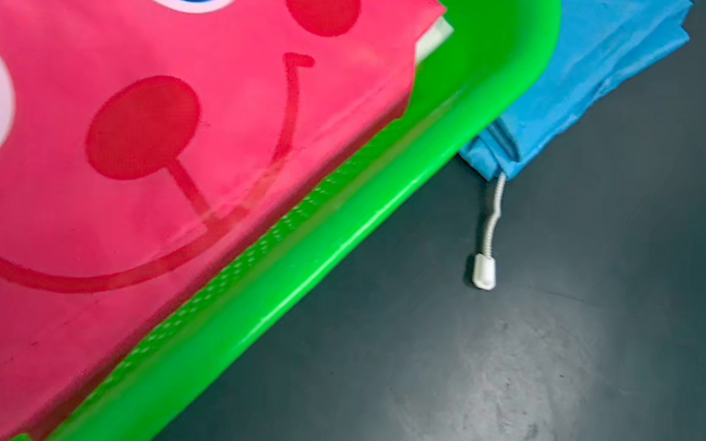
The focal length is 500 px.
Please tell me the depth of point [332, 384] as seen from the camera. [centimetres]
25.6 centimetres.
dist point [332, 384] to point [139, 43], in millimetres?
173 millimetres.
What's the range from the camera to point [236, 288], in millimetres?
166 millimetres.
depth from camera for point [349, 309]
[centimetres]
26.7 centimetres.
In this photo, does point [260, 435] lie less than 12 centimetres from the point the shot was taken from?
No.
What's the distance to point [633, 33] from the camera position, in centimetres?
33.8 centimetres.
